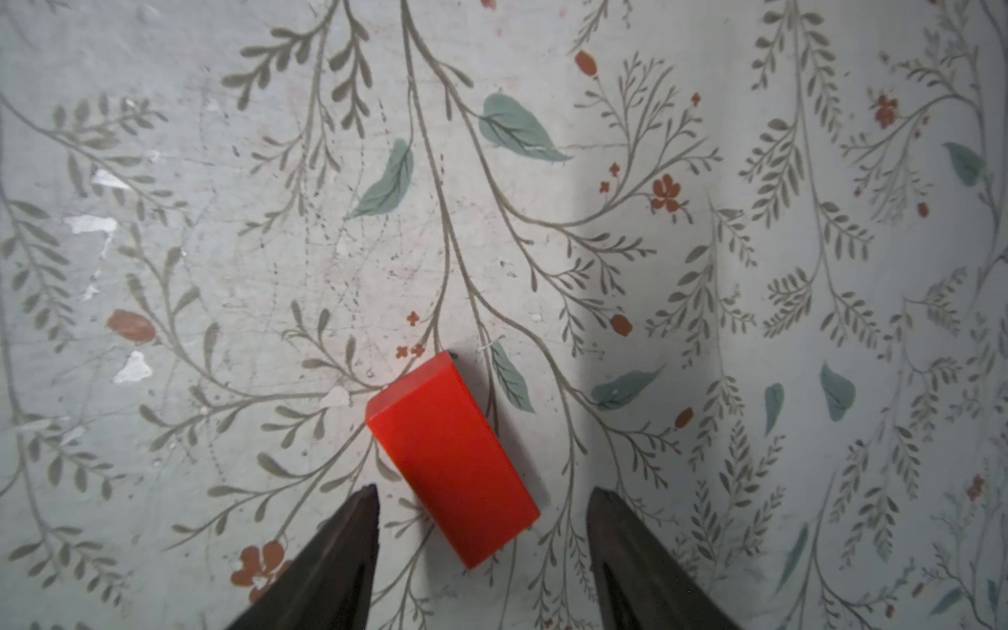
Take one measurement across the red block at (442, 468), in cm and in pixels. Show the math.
Real size ≈ 2.9 cm
Opposite edges: (412, 489), (495, 434)
Size in the image = √((495 - 412)² + (489 - 434)²) = 100 px
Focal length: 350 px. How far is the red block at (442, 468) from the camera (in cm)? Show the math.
Distance = focal length × real size / size in the image = 350 × 2.9 / 100 = 10.2 cm
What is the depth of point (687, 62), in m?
0.125
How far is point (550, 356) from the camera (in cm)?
12.8
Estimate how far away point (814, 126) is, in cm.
14.3
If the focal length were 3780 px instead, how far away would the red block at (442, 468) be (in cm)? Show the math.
Distance = focal length × real size / size in the image = 3780 × 2.9 / 100 = 109.6 cm
